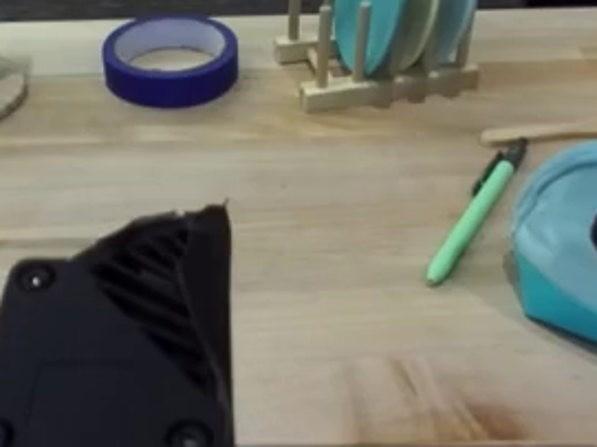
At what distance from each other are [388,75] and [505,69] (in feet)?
0.332

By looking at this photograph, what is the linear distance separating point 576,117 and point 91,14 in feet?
7.479

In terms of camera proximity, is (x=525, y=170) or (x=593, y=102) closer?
(x=525, y=170)

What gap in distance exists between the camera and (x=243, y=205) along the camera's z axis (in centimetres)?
46.3

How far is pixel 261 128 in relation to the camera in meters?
0.523

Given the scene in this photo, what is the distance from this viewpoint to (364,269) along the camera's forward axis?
427 mm

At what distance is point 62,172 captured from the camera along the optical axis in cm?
48.1

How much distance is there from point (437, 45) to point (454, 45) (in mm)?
12

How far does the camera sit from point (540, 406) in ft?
1.200

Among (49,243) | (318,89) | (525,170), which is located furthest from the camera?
(318,89)

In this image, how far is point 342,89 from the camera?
0.536m

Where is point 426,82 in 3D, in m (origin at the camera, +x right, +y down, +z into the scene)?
(0.087, -0.097, 0.551)

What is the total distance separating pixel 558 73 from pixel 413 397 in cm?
31.9

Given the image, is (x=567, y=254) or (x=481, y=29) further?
(x=481, y=29)

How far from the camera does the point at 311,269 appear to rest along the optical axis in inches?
16.74

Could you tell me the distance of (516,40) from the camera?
24.62 inches

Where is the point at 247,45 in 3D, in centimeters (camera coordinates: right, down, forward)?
(-3.9, -13.8, 61.0)
